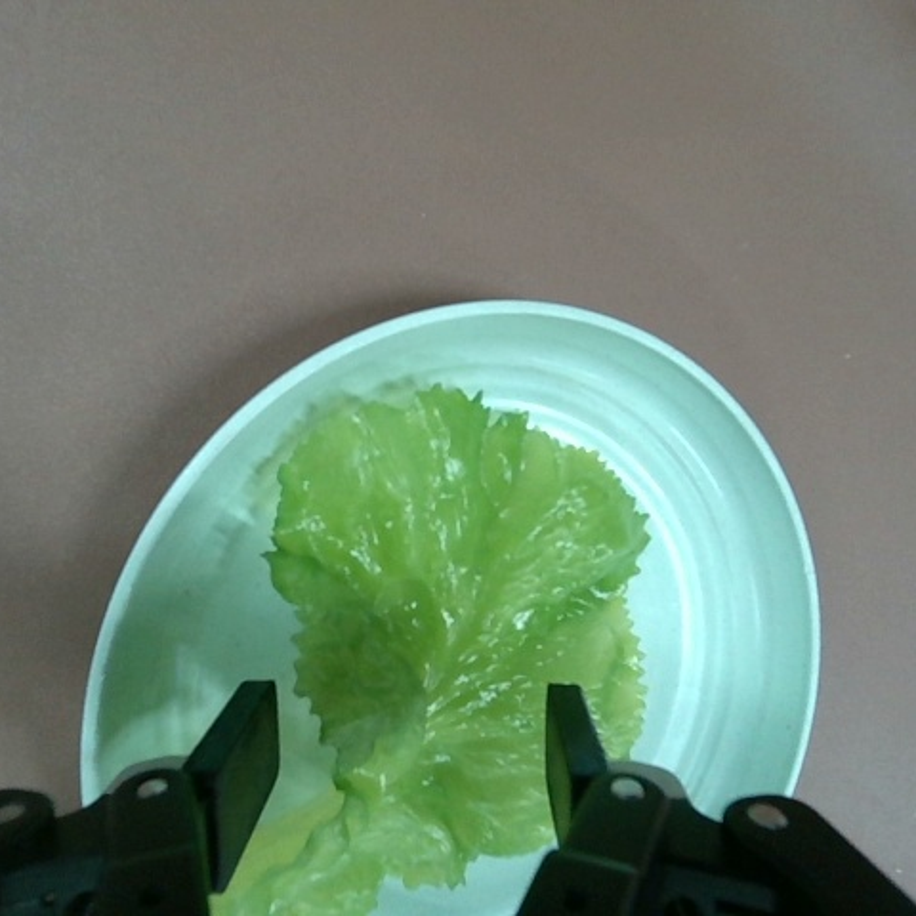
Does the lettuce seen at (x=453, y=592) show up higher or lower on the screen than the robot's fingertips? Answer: higher
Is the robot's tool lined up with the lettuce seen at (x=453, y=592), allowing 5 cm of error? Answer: yes
